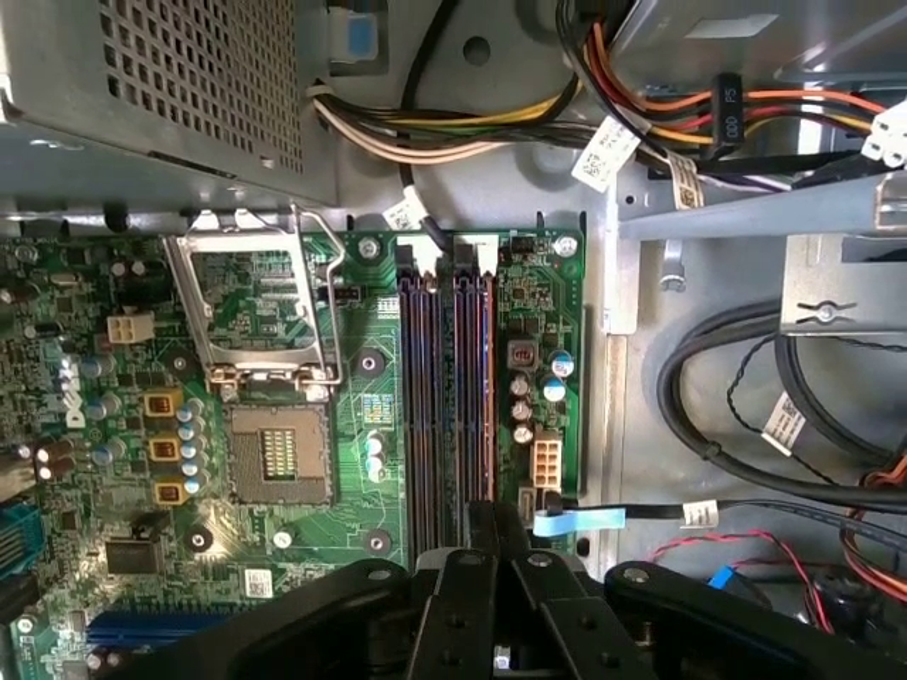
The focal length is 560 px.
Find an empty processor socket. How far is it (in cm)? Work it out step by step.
Pixel: (278, 455)
Edge pixels: (232, 456), (329, 454)
Span in pixels = √((329 - 232)² + (456 - 454)²) = 97 px
Real span ≈ 3.9 cm
Depth = focal length × real span / span in pixels = 560 × 3.9 / 97 = 22.5 cm
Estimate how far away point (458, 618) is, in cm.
9.1
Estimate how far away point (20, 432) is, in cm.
22.6
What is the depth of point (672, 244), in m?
0.195
